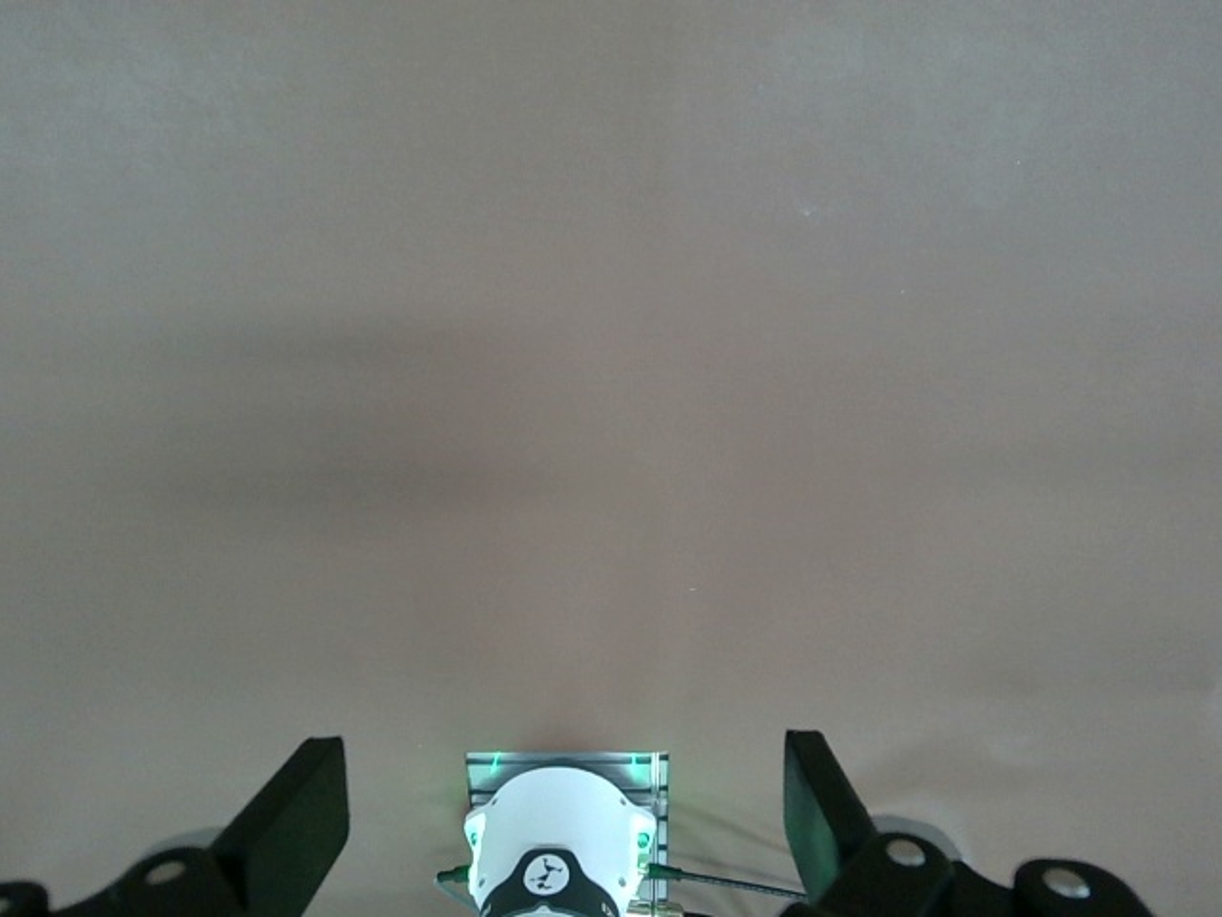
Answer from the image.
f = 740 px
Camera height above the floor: 56.1 centimetres
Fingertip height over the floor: 43.1 centimetres
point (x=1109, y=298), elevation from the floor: 0.0 centimetres
